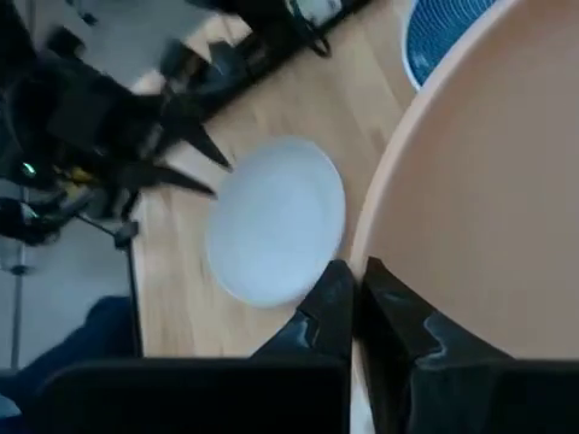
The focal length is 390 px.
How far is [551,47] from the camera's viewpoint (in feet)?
0.332

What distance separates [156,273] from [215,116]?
24.8 centimetres

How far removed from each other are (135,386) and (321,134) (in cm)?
45.9

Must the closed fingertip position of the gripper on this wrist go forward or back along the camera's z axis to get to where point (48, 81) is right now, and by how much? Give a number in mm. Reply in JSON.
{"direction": "forward", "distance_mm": 224}

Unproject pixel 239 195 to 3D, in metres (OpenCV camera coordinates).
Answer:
(-0.066, -0.028, 0.527)

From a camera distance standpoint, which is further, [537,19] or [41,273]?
[41,273]

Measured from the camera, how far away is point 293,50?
0.524 meters

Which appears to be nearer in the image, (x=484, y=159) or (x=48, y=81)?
(x=484, y=159)

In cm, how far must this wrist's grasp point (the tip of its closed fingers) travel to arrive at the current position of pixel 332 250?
32.4

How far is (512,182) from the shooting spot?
11.3 cm

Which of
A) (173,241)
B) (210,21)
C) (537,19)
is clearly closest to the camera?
(537,19)

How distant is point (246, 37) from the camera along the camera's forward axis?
1.845 feet

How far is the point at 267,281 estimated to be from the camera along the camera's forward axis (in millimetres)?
471

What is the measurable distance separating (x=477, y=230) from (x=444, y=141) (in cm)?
3.0

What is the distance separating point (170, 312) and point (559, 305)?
508 mm

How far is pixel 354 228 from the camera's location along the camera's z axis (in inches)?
16.54

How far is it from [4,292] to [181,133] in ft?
8.058

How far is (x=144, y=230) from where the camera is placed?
624 millimetres

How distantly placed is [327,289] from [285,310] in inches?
14.81

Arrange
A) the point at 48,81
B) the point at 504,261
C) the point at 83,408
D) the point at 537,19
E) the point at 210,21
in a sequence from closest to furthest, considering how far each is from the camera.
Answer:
the point at 83,408
the point at 537,19
the point at 504,261
the point at 48,81
the point at 210,21

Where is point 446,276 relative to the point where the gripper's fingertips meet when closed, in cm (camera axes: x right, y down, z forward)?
(3.0, -0.1, 0.6)

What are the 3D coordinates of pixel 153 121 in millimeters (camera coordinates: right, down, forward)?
(-124, -88, 367)

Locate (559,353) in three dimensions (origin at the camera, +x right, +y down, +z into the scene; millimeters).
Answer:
(88, 45, 121)

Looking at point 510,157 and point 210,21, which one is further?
point 210,21

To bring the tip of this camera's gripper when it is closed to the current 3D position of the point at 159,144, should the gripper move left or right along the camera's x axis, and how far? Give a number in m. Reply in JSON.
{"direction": "left", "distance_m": 0.144}

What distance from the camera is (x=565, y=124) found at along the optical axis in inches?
4.30

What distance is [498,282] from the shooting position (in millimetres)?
117
